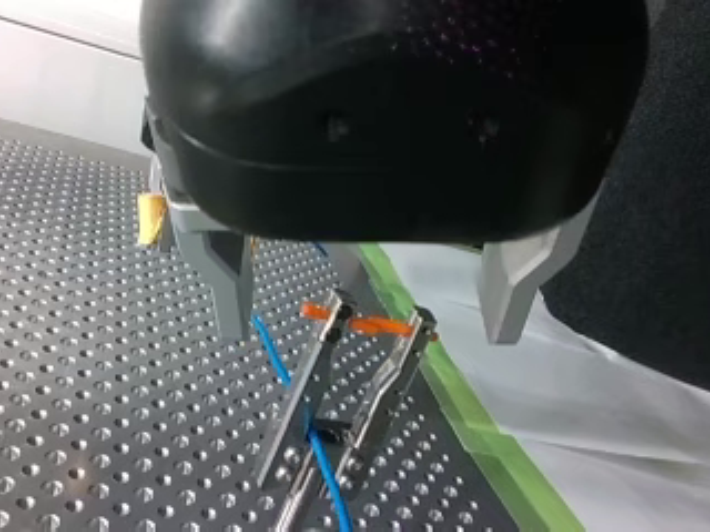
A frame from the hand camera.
[INFO] pixel (675,360)-pixel (467,362) closer to camera: Pixel (467,362).
[INFO] pixel (167,506) observed depth: 30.6 centimeters.
[INFO] closer to viewer pixel (147,371) vs pixel (624,428): Pixel (147,371).
